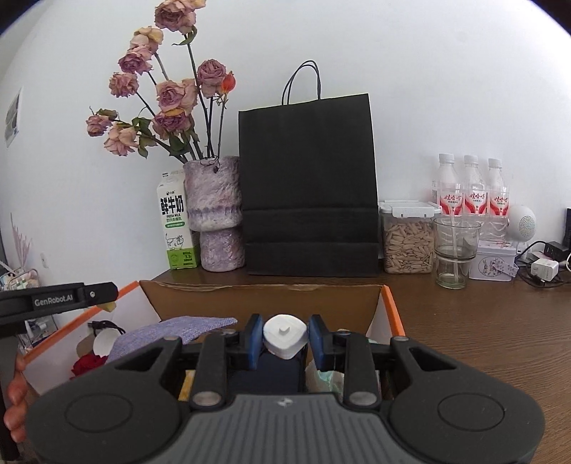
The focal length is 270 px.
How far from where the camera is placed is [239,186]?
534mm

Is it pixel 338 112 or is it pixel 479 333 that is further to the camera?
pixel 338 112

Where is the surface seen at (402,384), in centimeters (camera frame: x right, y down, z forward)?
(3.5, 3.7, 6.7)

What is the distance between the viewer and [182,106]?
15.15 inches

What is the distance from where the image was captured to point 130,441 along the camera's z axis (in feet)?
0.118

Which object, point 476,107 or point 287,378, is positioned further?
point 476,107

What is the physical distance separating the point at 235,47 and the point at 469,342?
0.744 m

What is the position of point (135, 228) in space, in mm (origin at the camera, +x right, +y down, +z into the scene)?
(-472, -93, 735)

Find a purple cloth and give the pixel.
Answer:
[171, 333]

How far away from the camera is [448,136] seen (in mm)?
443

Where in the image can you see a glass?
(455, 250)

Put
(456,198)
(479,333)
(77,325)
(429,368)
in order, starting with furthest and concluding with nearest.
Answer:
(456,198)
(479,333)
(77,325)
(429,368)

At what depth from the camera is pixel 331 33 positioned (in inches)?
16.89

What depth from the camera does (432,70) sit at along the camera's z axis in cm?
40.1

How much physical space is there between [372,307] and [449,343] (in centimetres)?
10.8

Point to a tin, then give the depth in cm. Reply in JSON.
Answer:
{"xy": [494, 260], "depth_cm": 37.0}

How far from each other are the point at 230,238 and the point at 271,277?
12.5 centimetres

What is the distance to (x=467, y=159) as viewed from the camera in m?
0.425

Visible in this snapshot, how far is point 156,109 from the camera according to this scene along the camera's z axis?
58.8 cm

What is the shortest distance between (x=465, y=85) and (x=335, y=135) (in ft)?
1.153
